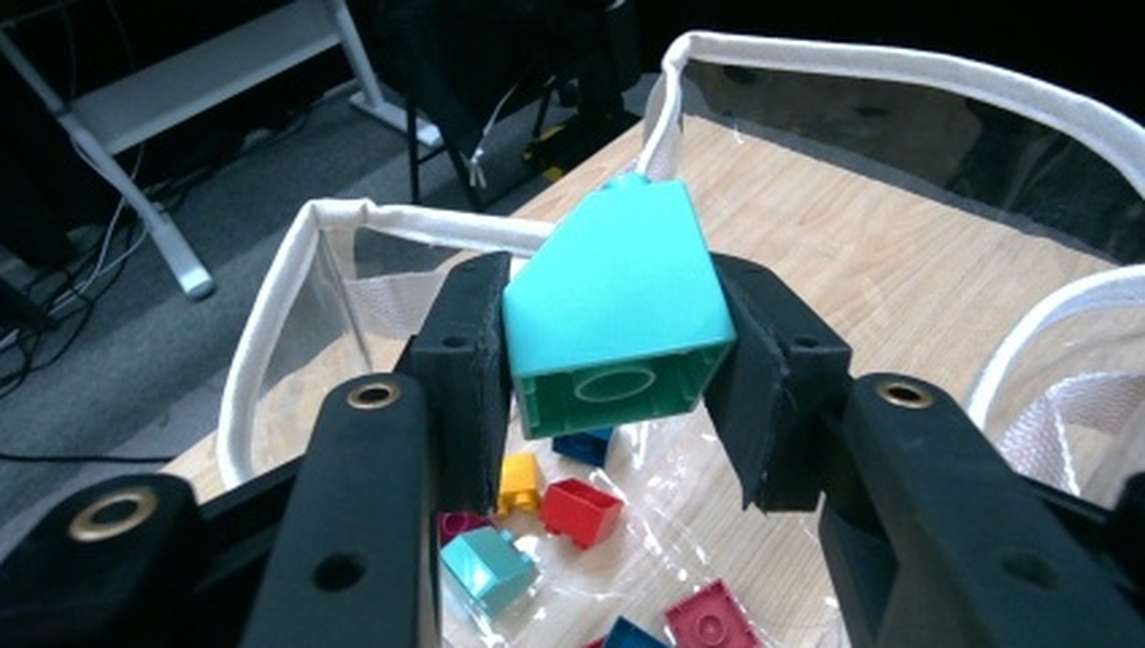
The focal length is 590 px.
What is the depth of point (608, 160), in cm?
51.9
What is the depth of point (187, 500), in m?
0.061
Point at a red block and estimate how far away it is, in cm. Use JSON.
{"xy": [579, 508], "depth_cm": 28.3}
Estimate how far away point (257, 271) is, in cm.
151.9
